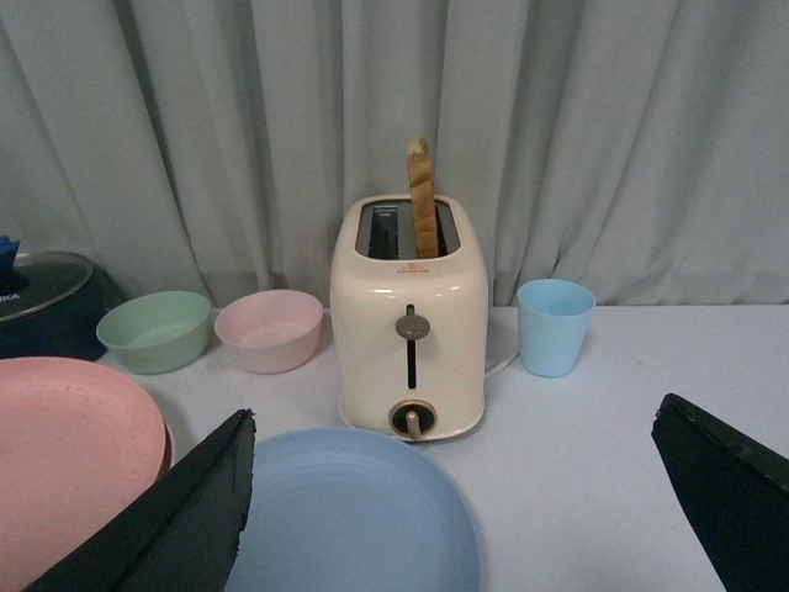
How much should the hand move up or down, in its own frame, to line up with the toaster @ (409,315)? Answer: 0.118 m down
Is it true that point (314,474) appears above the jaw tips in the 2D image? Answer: no
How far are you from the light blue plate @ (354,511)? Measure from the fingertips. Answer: 0.312 m
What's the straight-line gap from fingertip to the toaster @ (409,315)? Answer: 0.259 m
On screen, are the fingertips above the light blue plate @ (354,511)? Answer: yes
